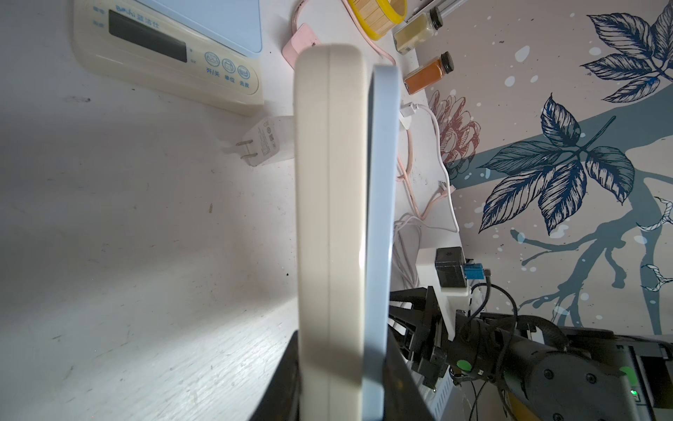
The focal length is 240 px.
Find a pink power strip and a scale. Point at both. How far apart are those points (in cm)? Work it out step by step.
Pink power strip: at (305, 38), depth ≈ 29.7 cm
Scale: at (131, 44), depth ≈ 17.1 cm
Difference across the image ≈ 14.0 cm
Depth difference = 29.7 - 17.1 = 12.6 cm
Straight-line distance = √(difference across the image² + depth difference²) = √(14.0² + 12.6²) = 18.8 cm
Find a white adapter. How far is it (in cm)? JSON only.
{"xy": [267, 141], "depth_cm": 21.5}
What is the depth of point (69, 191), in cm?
14.8
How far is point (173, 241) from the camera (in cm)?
18.3
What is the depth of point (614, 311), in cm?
57.8
